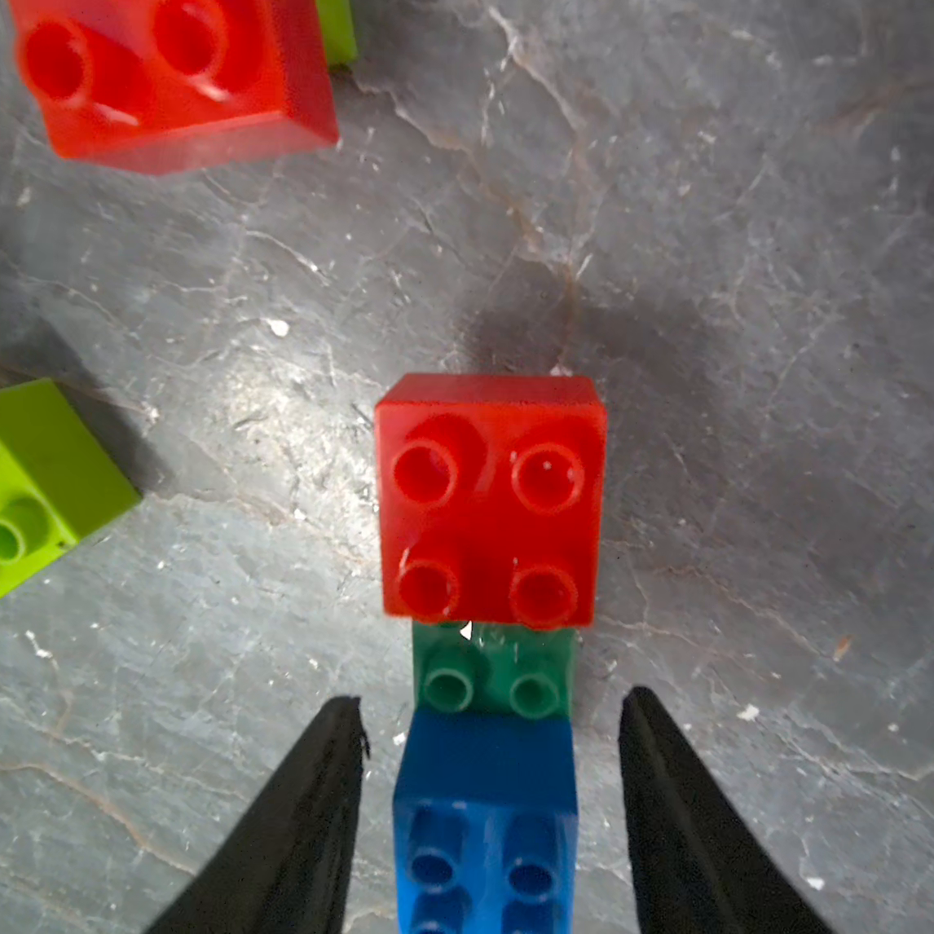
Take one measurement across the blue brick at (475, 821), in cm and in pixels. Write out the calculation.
Real size ≈ 3.0 cm
Edges: (394, 821), (576, 821)
Apparent size = 576 - 394 = 182 px
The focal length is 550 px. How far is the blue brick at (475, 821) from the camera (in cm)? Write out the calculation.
Depth = focal length × real size / apparent size = 550 × 3.0 / 182 = 9.1 cm
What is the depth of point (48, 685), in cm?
14.2
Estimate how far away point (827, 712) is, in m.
0.127
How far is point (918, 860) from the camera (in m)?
0.136
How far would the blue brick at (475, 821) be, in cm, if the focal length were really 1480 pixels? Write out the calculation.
Depth = focal length × real size / apparent size = 1480 × 3.0 / 182 = 24.4 cm
